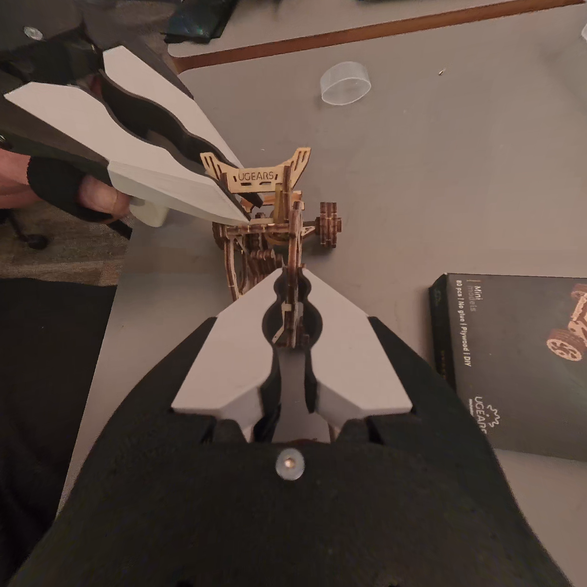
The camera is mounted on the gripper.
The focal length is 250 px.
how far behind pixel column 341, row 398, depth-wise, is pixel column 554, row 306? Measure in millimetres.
by 69 mm
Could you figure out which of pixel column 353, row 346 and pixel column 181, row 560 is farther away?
Pixel column 353, row 346 sits farther back.
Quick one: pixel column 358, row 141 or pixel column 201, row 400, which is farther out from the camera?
That's pixel column 358, row 141.
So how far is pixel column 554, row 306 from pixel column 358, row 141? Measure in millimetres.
Best guess: 189 mm.
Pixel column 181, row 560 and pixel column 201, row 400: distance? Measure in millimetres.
Around 31 mm, point to point.
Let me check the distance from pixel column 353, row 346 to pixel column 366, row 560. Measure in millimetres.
I'd say 51 mm.
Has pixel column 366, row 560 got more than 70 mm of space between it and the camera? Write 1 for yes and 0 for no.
0
